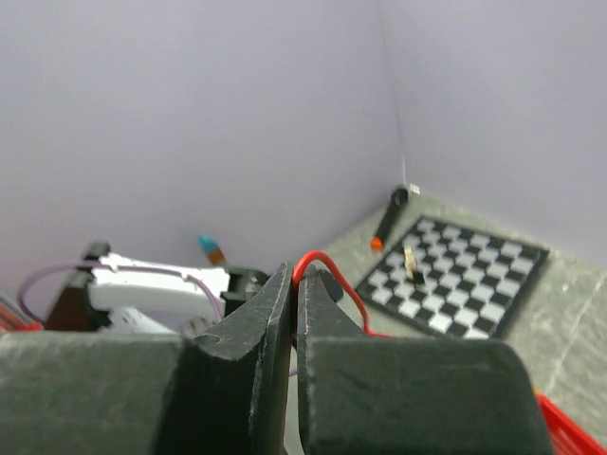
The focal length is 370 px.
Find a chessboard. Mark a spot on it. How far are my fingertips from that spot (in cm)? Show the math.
Where the fingertips would meet: pixel (297, 272), depth ~ 14.9 cm
Chessboard: pixel (479, 274), depth ~ 80.3 cm
Ahead = object depth - fingertip depth = 80.3 - 14.9 = 65.4 cm
Right of the fingertips ~ 37.0 cm
Down from the fingertips ~ 8.7 cm
Straight-line distance = sqrt(ahead**2 + right**2 + down**2) = sqrt(65.4**2 + 37.0**2 + 8.7**2) = 75.6 cm
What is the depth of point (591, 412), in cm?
56.5
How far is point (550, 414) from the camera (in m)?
0.52
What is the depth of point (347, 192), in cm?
106.8
